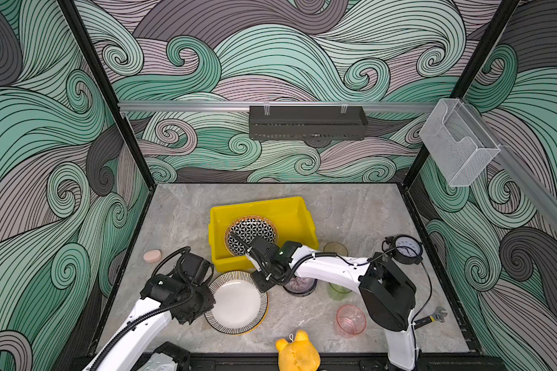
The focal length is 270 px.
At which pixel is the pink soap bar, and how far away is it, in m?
(148, 257), 0.979 m
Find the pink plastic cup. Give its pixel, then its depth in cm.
(350, 322), 83.7 cm
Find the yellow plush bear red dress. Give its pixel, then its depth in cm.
(299, 360), 70.3 cm
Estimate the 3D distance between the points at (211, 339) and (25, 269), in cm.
50.8
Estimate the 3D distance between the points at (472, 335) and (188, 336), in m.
0.897
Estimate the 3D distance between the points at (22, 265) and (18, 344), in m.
0.177
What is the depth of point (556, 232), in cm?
59.9
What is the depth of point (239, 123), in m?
1.042
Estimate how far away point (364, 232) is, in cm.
106.5
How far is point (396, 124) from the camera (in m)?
1.045
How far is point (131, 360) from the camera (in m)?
0.455
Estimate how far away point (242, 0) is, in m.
0.738
